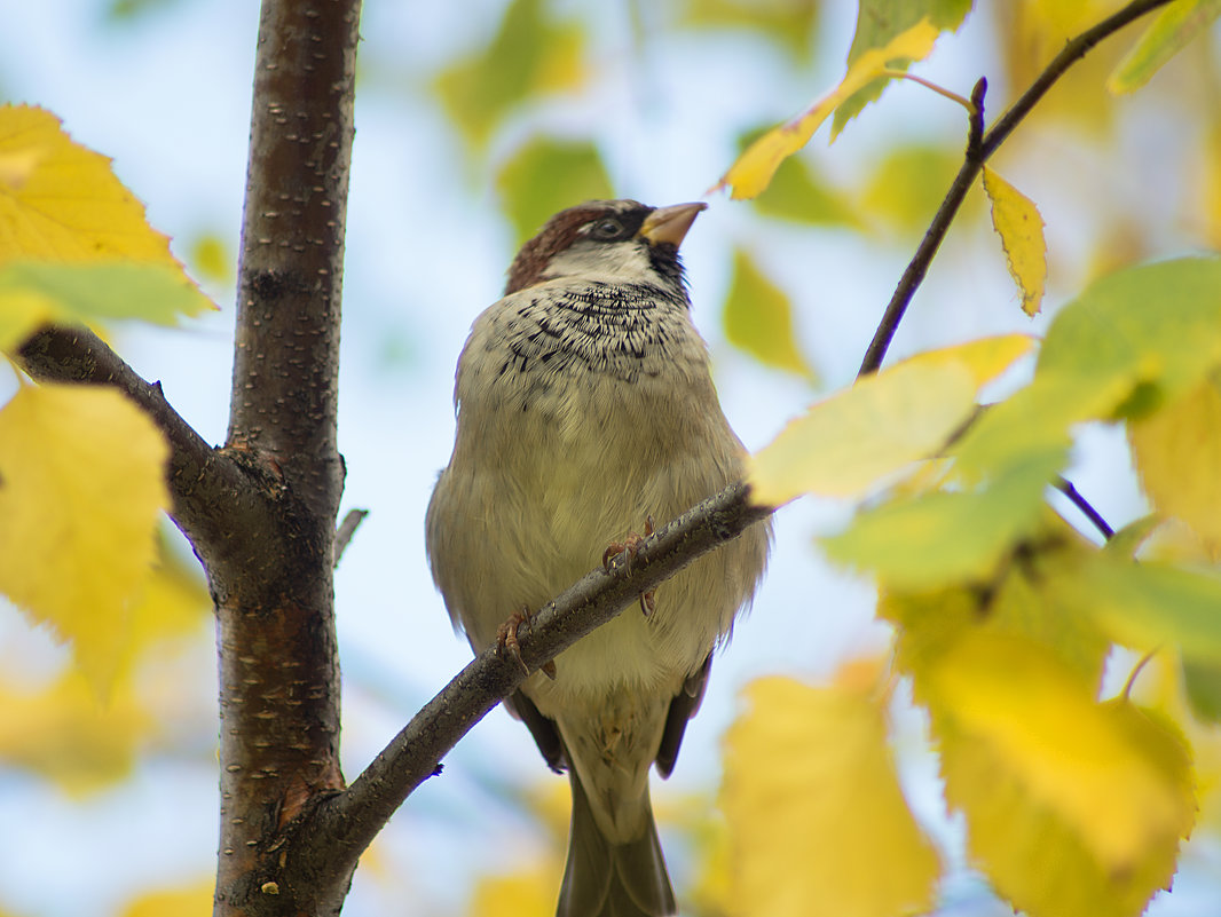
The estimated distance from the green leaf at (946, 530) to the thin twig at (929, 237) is 12 centimetres.
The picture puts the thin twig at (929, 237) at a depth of 36 centimetres.
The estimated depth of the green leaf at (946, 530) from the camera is 26 centimetres.
